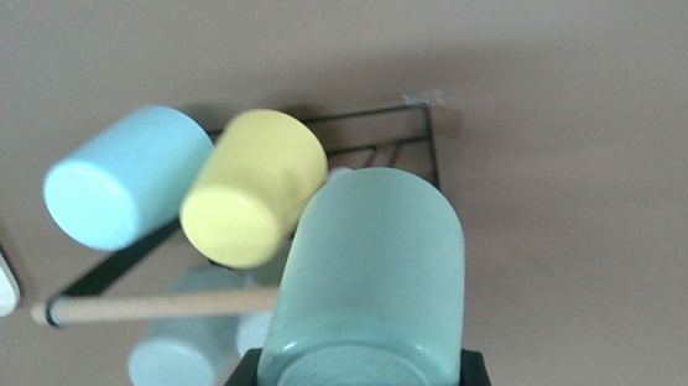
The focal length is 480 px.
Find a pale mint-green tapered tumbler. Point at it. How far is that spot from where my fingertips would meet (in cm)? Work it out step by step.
Where the fingertips would meet: at (367, 374), depth ~ 16.4 cm
Pale mint-green tapered tumbler: at (359, 368), depth ~ 12.0 cm
Ahead = object depth - fingertip depth = 12.0 - 16.4 = -4.4 cm
Right of the fingertips ~ 0.1 cm
Down from the fingertips ~ -1.8 cm
Total distance = sqrt(ahead**2 + right**2 + down**2) = sqrt((-4.4)**2 + 0.1**2 + (-1.8)**2) = 4.8 cm
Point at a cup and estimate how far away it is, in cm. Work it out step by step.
Position in the image: (125, 182)
Opposite edges: (59, 227), (203, 131)
Apparent span = sqrt((203 - 59)**2 + (227 - 131)**2) = 173 px
Actual span ~ 10.2 cm
Depth = focal length * actual span / apparent span = 480 * 10.2 / 173 = 28.3 cm
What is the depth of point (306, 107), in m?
0.397
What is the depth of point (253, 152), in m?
0.281
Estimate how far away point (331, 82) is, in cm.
38.7
